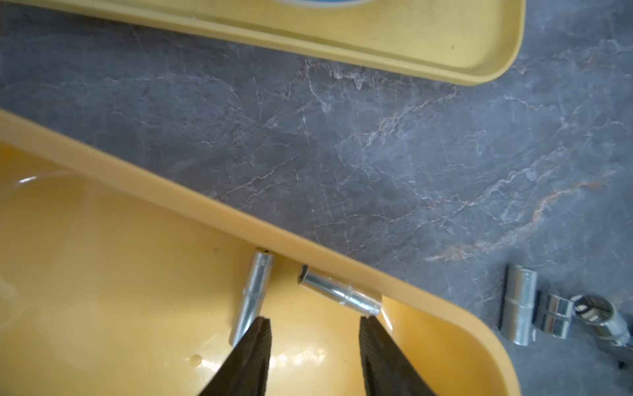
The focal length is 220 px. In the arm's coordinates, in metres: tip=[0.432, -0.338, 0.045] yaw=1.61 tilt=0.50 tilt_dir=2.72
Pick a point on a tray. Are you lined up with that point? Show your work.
Tray: pixel (445, 40)
Spot straight below the gripper: (301, 294)
Offset right in the image ≈ 0.093 m
Offset up in the image ≈ 0.143 m
Image right, in the arm's axes = (cos(yaw), sin(yaw)) = (cos(1.61), sin(1.61)) = (-0.039, 0.999)
Image up, in the arm's axes = (-sin(yaw), cos(yaw)) = (-0.999, -0.039)
Move = offset right × image right + offset up × image up = 0.093 × (-0.039, 0.999) + 0.143 × (-0.999, -0.039) = (-0.146, 0.087) m
Goal = tip + move = (0.432, -0.338) + (-0.146, 0.087) = (0.286, -0.251) m
Distance to move = √((-0.146)² + 0.087²) = 0.170 m
Lined up (within 0.02 m)? 0.170 ≥ 0.02, so no
